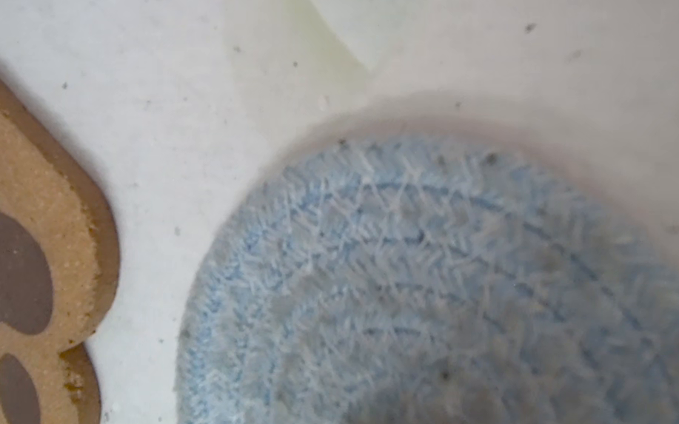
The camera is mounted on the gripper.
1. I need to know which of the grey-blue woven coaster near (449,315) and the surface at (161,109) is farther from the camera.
the surface at (161,109)
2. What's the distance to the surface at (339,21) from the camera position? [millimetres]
90 mm
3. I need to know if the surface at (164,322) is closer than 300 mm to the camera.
yes
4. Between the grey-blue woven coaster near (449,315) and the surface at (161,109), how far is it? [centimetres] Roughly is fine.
8 cm
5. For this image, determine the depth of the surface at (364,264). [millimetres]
89 mm
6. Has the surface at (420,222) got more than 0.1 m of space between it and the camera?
no
